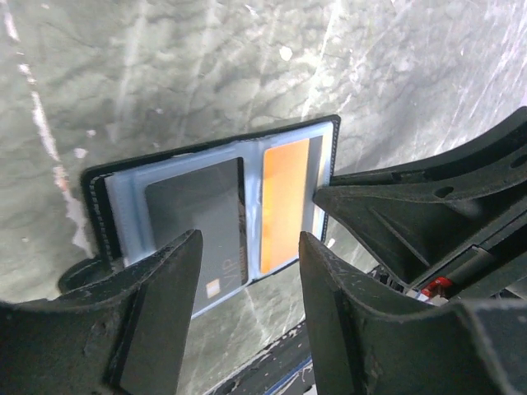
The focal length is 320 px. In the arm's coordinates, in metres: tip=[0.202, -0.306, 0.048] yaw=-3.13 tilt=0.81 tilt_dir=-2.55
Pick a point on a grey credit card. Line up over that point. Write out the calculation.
Grey credit card: pixel (202, 199)
Going straight down, the gripper lands at: (223, 213)
Gap right in the image: about -0.012 m
Gap up in the image: about 0.011 m
Image right, in the arm's axes = (cos(yaw), sin(yaw)) = (cos(-3.13), sin(-3.13)) = (-1.000, -0.012)
Image up, in the arm's axes = (-sin(yaw), cos(yaw)) = (0.012, -1.000)
Move = gap right * image right + gap up * image up = -0.012 * (-1.000, -0.012) + 0.011 * (0.012, -1.000) = (0.012, -0.011) m
Goal = tip + move = (0.202, -0.306) + (0.012, -0.011) = (0.214, -0.317) m
Length of the move = sqrt(0.012^2 + (-0.011)^2) = 0.016 m
Lined up already (within 0.02 m)? 0.016 < 0.02, so yes
